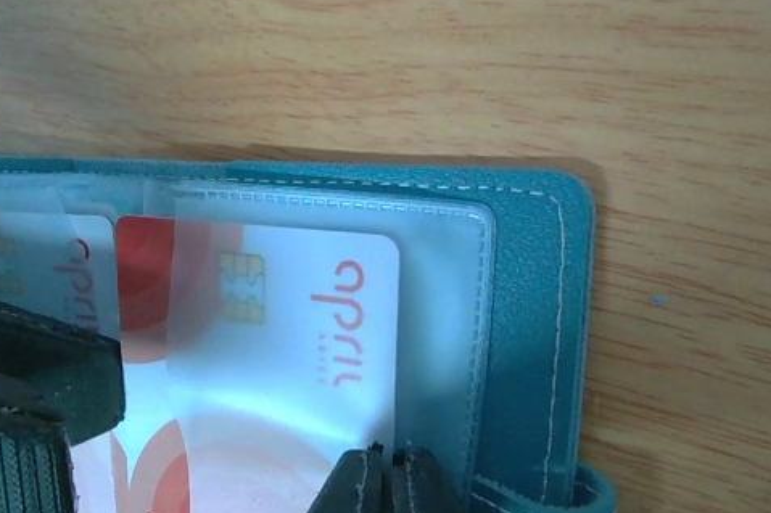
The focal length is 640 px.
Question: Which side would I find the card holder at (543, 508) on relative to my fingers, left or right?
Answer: right

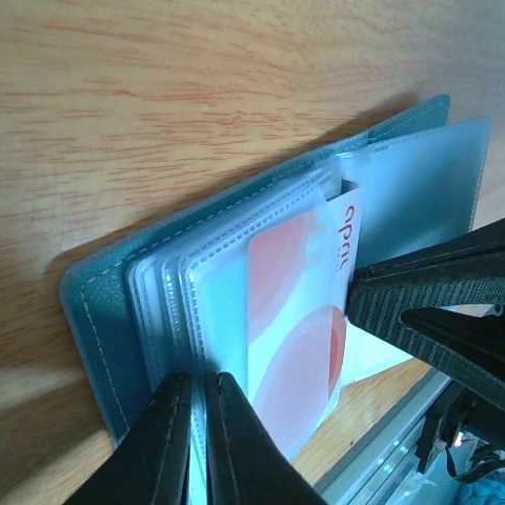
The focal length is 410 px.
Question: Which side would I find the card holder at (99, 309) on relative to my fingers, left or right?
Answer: left

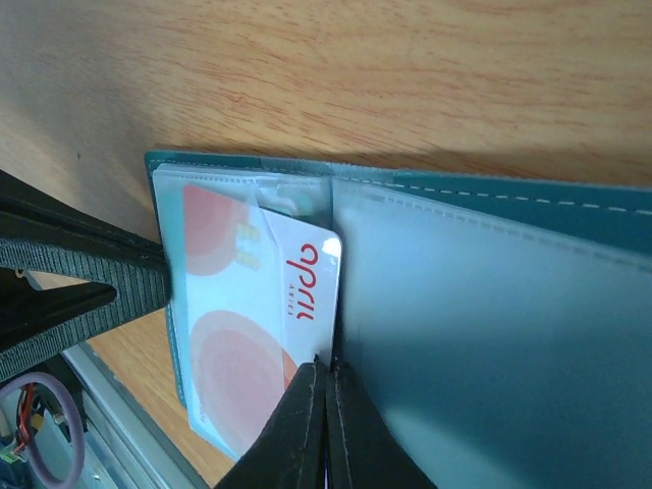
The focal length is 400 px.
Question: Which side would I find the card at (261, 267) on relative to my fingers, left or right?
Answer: left

